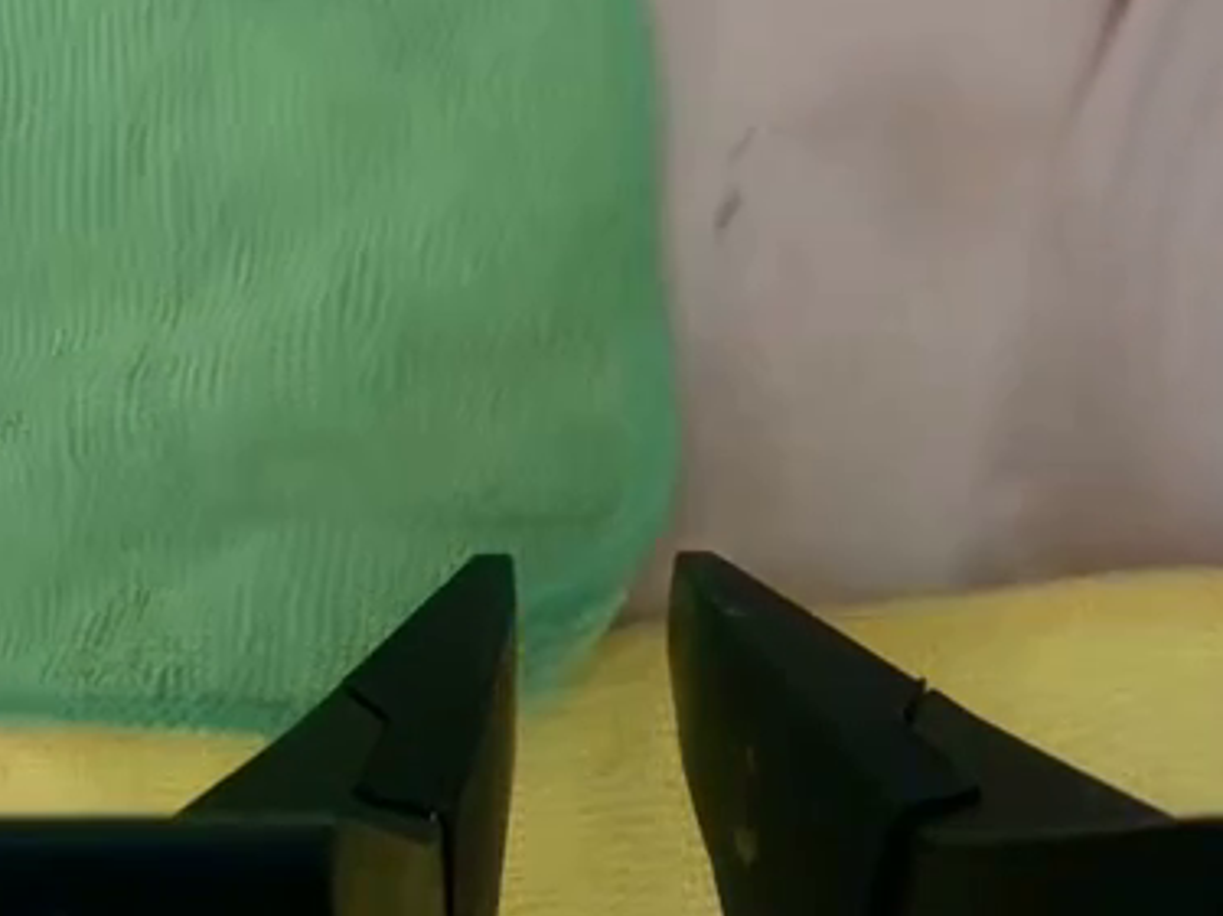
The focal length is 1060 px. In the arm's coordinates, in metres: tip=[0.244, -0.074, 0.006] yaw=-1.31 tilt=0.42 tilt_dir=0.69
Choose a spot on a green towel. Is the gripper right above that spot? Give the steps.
Green towel: pixel (50, 278)
Going straight down, the gripper lands at: (590, 602)
Offset right in the image: about -0.070 m
Offset up in the image: about 0.039 m
Image right, in the arm's axes = (cos(yaw), sin(yaw)) = (cos(-1.31), sin(-1.31)) = (0.258, -0.966)
Image up, in the arm's axes = (-sin(yaw), cos(yaw)) = (0.966, 0.258)
Move = offset right * image right + offset up * image up = -0.070 * (0.258, -0.966) + 0.039 * (0.966, 0.258) = (0.020, 0.078) m
Target = tip + move = (0.244, -0.074) + (0.020, 0.078) = (0.264, 0.004) m
Distance to move = sqrt(0.020^2 + 0.078^2) = 0.081 m
Lined up (within 0.02 m)? 0.081 >= 0.02, so no
